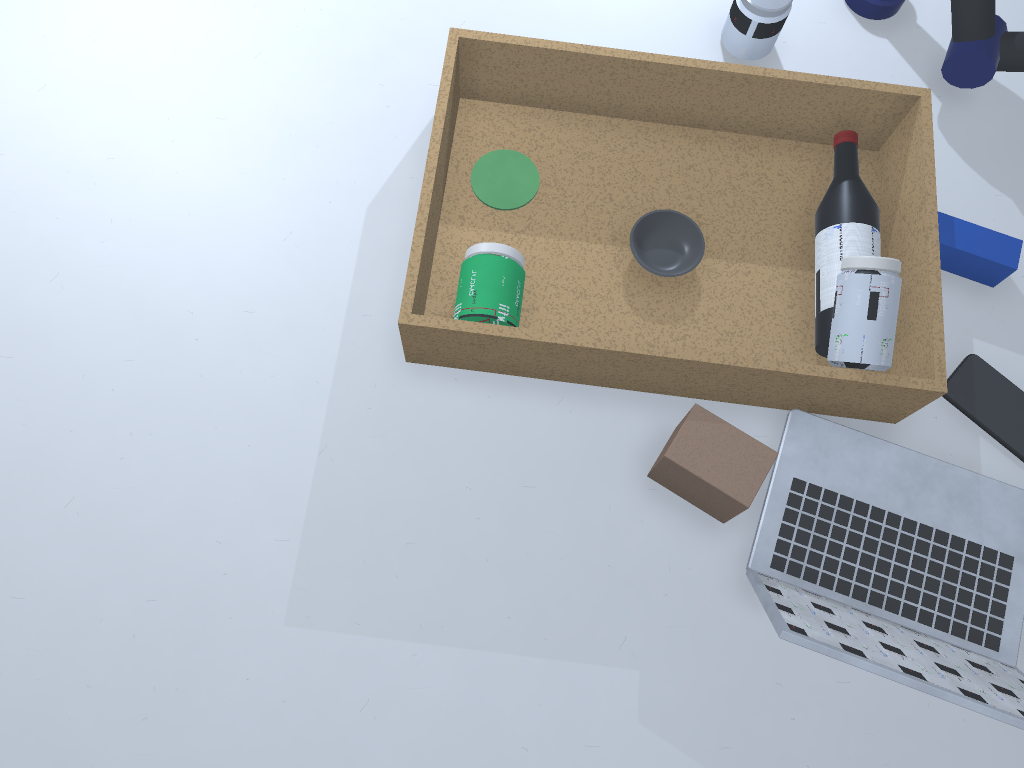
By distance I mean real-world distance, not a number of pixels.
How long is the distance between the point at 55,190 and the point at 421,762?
83.1cm

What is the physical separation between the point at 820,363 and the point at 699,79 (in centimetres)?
38.6

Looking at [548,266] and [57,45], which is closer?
[548,266]

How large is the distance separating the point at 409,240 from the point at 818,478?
0.58 meters

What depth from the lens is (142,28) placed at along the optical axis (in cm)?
117.9

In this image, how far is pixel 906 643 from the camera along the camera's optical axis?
877 millimetres

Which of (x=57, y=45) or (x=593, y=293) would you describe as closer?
(x=593, y=293)

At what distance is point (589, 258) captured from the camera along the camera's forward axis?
1.09 metres

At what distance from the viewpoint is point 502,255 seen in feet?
3.30

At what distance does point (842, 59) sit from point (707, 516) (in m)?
0.70

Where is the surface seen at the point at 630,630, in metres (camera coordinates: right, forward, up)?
(0.131, 0.946, -0.273)

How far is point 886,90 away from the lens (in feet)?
3.46

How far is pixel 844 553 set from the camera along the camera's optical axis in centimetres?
97.2

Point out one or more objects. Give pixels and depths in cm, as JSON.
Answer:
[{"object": "coaster", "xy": [505, 179], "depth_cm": 111.9}]

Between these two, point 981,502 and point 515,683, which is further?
point 981,502

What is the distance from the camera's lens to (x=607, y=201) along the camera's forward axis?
1.12m

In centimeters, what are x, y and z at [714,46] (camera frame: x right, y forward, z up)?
(28.7, 121.3, 47.9)

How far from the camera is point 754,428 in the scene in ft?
3.38
